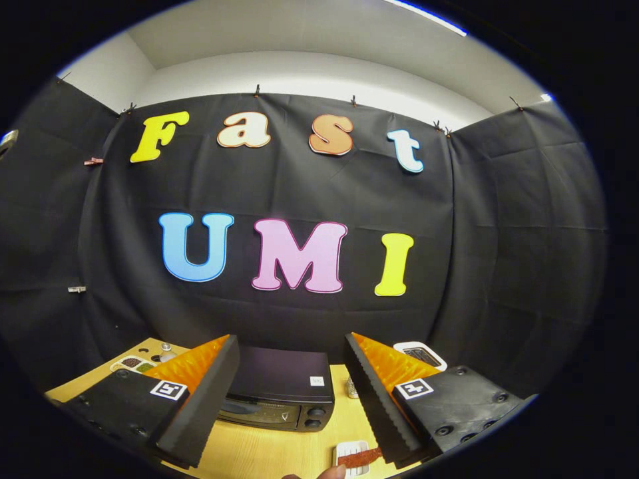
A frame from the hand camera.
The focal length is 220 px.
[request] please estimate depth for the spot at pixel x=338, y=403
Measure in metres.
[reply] approximately 0.459 metres
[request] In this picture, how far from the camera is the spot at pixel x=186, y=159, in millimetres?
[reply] approximately 768 millimetres
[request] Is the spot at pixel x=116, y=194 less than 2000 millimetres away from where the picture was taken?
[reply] yes
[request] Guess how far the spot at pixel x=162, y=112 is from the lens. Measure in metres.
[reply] approximately 0.748 metres
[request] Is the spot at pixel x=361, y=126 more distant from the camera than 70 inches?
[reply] no
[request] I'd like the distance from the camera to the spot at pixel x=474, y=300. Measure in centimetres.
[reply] approximately 87.6 centimetres
